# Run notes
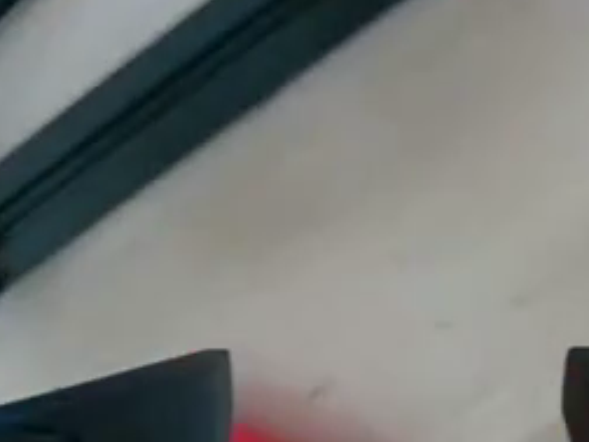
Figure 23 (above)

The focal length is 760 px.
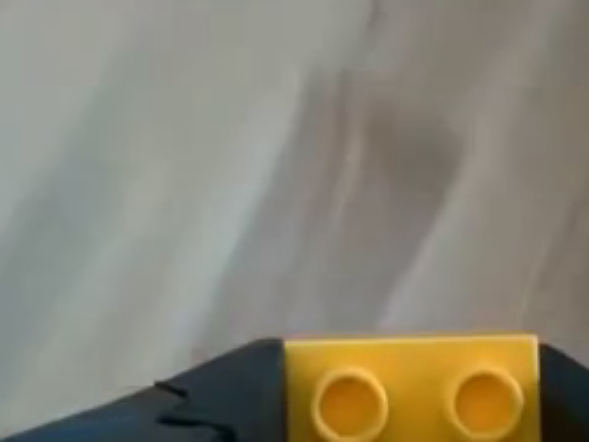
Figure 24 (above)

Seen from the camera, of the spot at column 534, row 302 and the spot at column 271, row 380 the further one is the spot at column 534, row 302.
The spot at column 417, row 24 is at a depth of 0.17 metres.
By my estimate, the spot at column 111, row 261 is 0.17 metres from the camera.
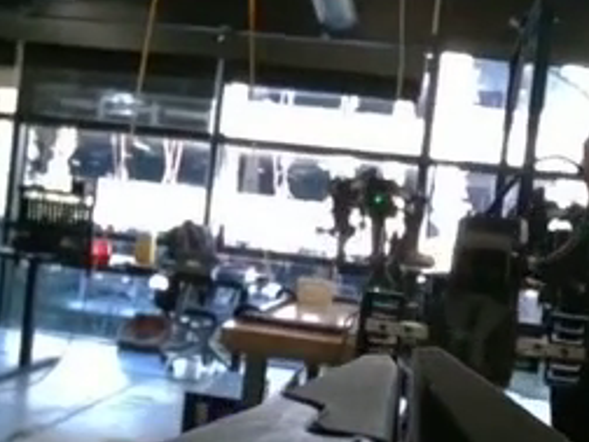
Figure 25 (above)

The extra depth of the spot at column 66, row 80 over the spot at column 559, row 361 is 4.27 metres.
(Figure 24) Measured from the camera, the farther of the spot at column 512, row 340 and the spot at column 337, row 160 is the spot at column 337, row 160.
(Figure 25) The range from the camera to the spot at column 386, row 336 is 0.61 metres.
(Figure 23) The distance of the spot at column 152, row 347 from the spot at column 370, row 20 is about 0.09 metres.
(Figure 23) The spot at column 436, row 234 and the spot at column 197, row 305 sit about 0.06 metres from each other.
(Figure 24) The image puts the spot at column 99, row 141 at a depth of 0.18 metres.
